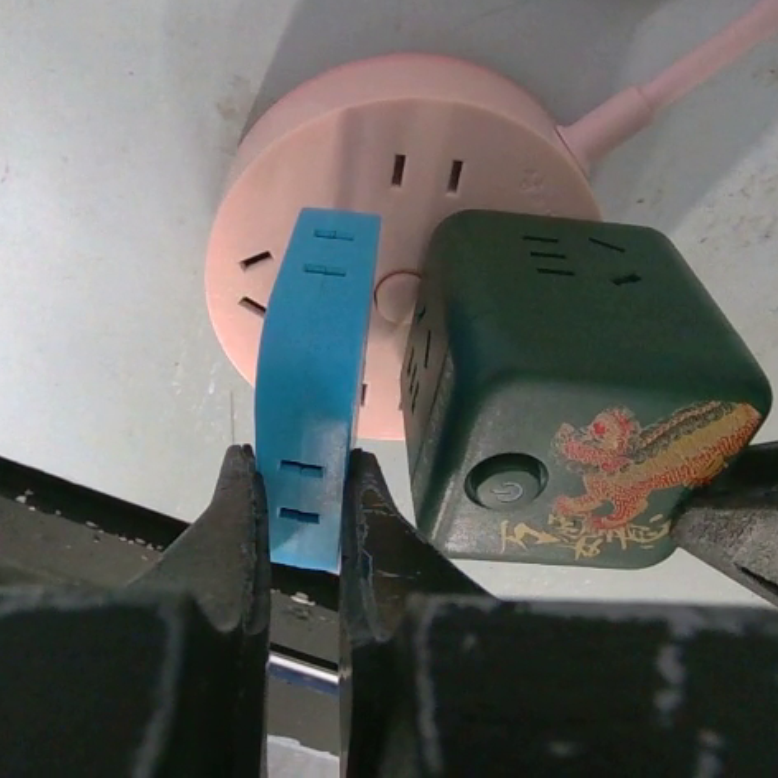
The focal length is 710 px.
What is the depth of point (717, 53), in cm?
16.6
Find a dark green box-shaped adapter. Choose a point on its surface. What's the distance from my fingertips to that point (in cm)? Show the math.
Where the fingertips would meet: at (309, 468), depth ≈ 14.9 cm
Dark green box-shaped adapter: at (590, 398), depth ≈ 11.9 cm
Ahead = object depth - fingertip depth = 11.9 - 14.9 = -3.0 cm
Right of the fingertips ≈ 4.8 cm
Down from the fingertips ≈ -1.5 cm
Total distance = √(ahead² + right² + down²) = √((-3.0)² + 4.8² + (-1.5)²) = 5.9 cm
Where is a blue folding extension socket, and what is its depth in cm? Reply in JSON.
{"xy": [318, 307], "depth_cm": 11.5}
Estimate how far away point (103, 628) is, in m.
0.034
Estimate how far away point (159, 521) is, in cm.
29.5
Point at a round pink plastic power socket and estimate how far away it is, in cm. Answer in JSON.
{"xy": [411, 139], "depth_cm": 15.2}
